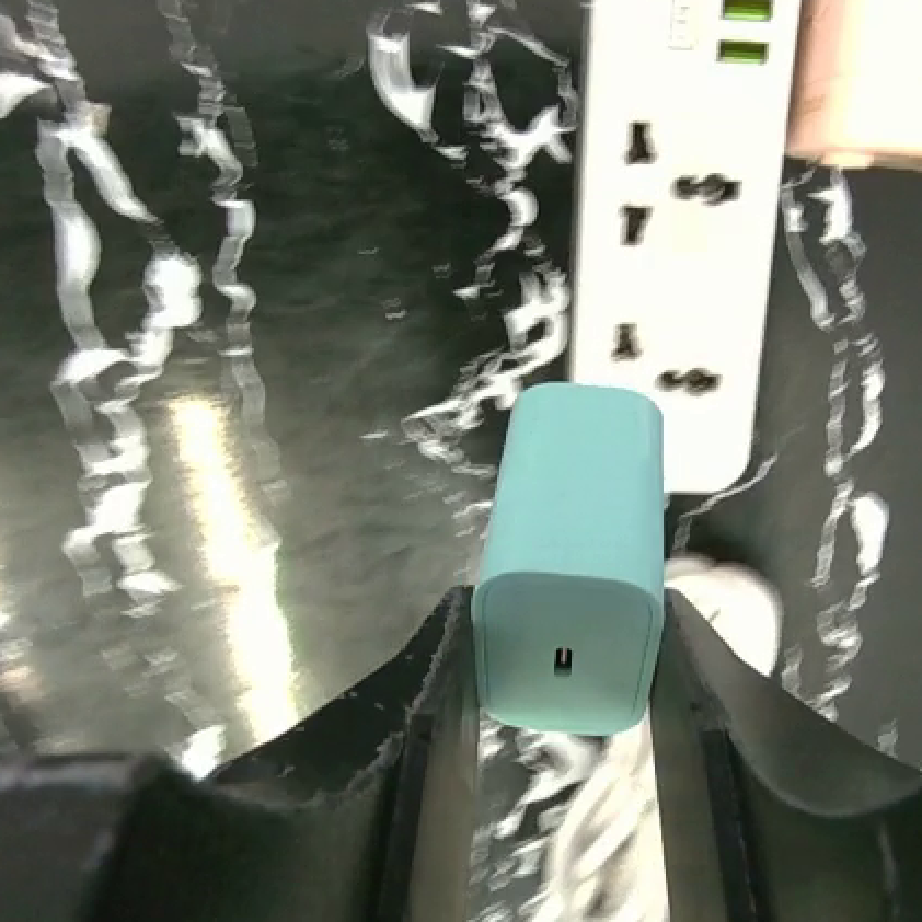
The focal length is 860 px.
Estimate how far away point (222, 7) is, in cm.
22.3
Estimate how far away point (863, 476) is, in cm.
27.4
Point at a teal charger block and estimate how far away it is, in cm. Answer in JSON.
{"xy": [570, 594], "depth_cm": 12.1}
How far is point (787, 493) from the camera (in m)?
0.274
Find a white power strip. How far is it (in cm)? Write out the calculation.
Pixel: (690, 31)
Edge pixels: (577, 211), (773, 226)
Size in pixels = sqrt((773 - 577)^2 + (226 - 211)^2) = 197 px
Real size ≈ 5.0 cm
Depth = focal length * real size / size in pixels = 860 * 5.0 / 197 = 21.8 cm
